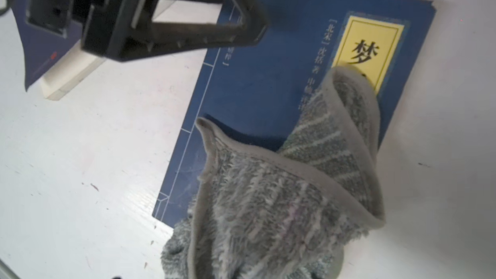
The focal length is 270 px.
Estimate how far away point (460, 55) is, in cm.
15.8
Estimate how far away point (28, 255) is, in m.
0.256
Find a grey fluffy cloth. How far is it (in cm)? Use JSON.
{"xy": [282, 206], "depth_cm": 14.0}
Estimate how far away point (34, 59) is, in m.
0.233
